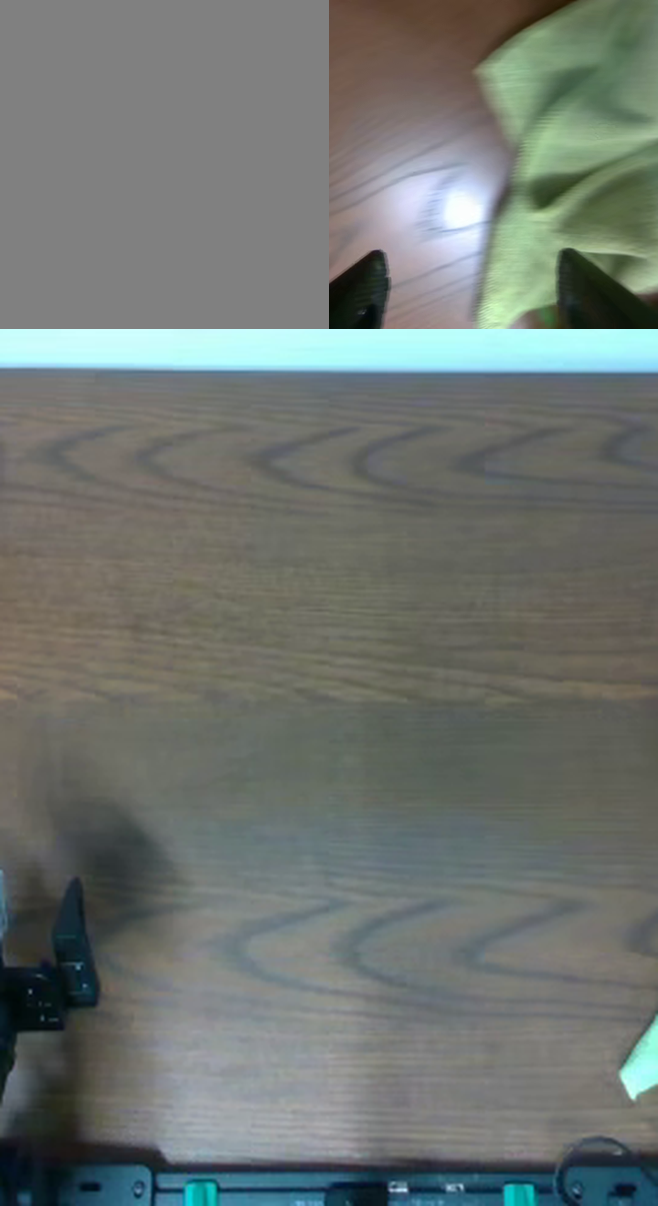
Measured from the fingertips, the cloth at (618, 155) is 5.8 in away.
